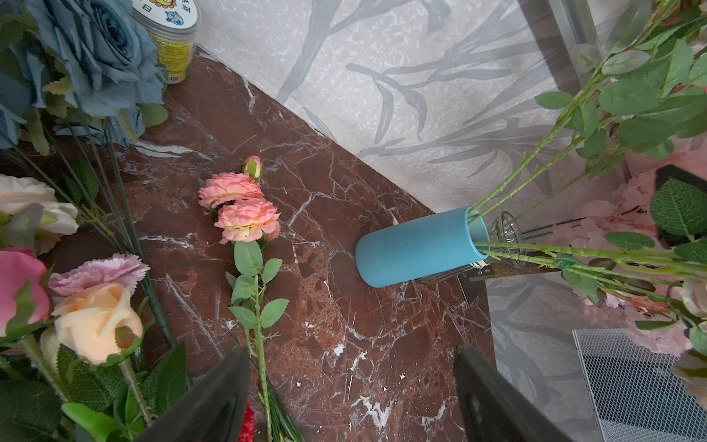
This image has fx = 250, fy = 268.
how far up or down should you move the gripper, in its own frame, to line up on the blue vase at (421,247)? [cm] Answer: The gripper's vertical error to the blue vase at (421,247), expressed in its own frame, is 11.3 cm down.
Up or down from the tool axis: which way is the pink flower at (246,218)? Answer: In the gripper's own frame, the vertical direction toward the pink flower at (246,218) is down.
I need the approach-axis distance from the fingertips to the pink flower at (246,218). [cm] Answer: The forward offset of the pink flower at (246,218) from the gripper's fingertips along the approach axis is 19.9 cm.
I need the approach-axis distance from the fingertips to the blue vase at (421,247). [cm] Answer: The forward offset of the blue vase at (421,247) from the gripper's fingertips along the approach axis is 24.8 cm.
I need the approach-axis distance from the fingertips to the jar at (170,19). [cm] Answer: The forward offset of the jar at (170,19) from the gripper's fingertips along the approach axis is 28.6 cm.
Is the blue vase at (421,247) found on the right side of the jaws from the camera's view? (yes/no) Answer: yes
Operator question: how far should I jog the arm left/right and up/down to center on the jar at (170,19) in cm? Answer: The alignment correction needed for the jar at (170,19) in the gripper's frame is 20.7 cm to the left and 15.2 cm up.
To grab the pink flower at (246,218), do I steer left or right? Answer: In this image, the pink flower at (246,218) sits on the gripper's left.
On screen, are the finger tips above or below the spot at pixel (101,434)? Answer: In the picture, the finger tips are above the spot at pixel (101,434).
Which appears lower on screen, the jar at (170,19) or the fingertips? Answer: In the picture, the fingertips appear lower than the jar at (170,19).
